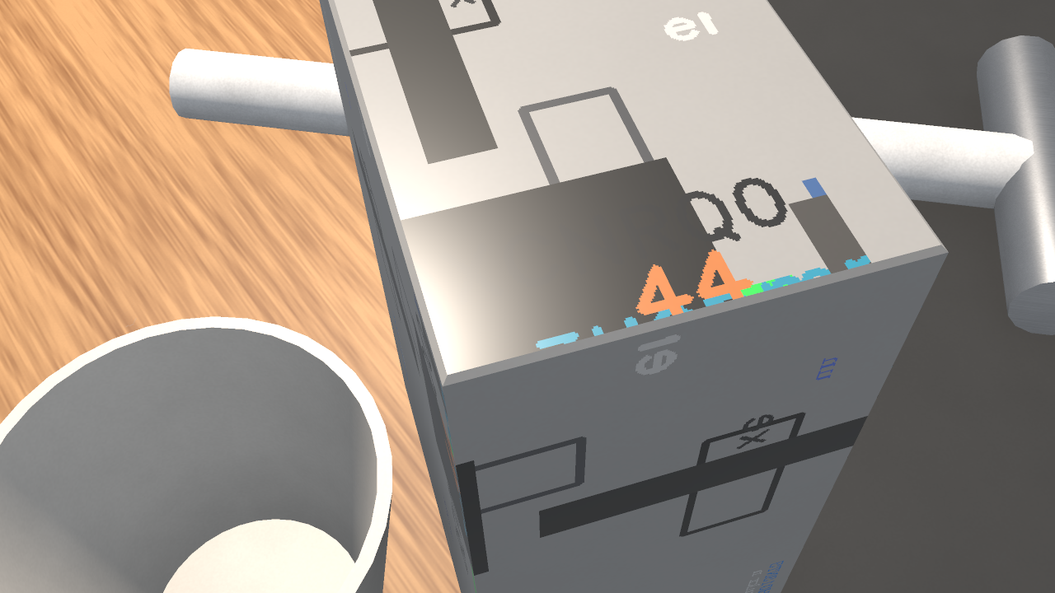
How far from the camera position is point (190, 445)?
24.9cm

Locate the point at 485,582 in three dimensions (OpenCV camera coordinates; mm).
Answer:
(-7, 45, 158)

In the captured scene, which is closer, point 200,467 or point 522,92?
point 522,92

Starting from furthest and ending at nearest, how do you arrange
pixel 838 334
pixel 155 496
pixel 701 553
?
pixel 155 496, pixel 701 553, pixel 838 334

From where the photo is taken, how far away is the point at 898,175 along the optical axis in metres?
0.328

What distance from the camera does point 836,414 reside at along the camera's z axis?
0.148 m

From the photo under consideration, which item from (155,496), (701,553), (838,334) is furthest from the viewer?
(155,496)

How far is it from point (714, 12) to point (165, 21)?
0.324 metres

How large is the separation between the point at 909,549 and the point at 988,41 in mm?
221

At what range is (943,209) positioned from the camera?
1.124 ft

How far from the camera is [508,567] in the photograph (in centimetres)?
15.7

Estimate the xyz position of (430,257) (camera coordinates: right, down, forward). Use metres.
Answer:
(-0.012, -0.005, 0.121)

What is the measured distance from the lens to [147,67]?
394 mm

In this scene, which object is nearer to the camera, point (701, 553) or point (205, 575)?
point (701, 553)

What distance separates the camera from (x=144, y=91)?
1.265 ft

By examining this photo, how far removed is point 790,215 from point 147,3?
1.204ft

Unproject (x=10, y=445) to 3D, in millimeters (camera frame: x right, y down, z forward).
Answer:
(-108, 31, 211)

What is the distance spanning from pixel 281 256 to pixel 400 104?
20.9cm

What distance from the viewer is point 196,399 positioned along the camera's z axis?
9.43 inches

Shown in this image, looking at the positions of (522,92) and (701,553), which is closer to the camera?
(522,92)

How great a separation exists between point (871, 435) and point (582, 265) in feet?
0.656

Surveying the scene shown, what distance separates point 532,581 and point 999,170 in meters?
0.234

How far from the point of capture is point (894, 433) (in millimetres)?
292
